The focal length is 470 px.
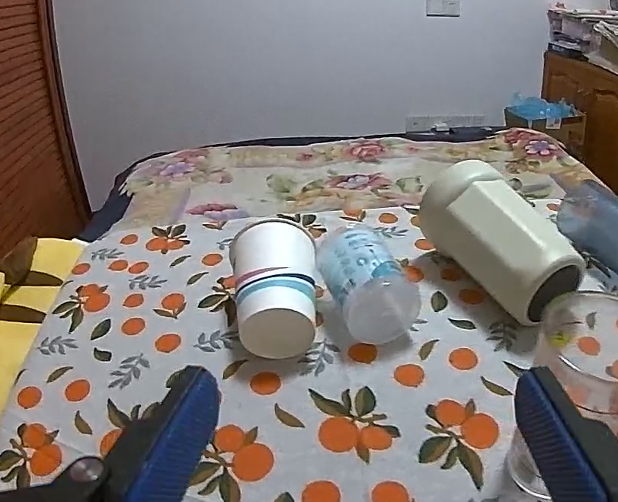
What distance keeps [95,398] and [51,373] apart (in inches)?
2.03

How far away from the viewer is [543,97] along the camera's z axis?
2198 mm

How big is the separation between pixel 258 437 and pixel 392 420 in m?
0.08

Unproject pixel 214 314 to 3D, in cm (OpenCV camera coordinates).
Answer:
(-7.6, 5.1, 36.9)

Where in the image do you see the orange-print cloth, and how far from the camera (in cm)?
[298, 475], 24.2 cm

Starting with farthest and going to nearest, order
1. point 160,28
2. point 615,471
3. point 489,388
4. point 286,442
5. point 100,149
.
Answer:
point 100,149, point 160,28, point 489,388, point 286,442, point 615,471

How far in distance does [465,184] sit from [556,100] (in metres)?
2.16

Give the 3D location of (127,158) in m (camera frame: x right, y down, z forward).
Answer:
(-0.930, -0.464, 2.226)

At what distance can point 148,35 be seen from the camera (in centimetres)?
192.9

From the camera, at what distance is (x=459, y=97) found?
7.289ft

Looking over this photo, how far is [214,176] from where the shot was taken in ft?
4.19

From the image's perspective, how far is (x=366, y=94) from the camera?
86.05 inches

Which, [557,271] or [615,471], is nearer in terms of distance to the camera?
[615,471]

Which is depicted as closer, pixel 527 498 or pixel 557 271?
pixel 527 498

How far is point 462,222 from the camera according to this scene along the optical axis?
0.35 metres

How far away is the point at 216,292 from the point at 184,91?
1.94 metres

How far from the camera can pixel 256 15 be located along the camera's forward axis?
1.94 m

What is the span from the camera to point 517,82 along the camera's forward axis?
219.4 centimetres
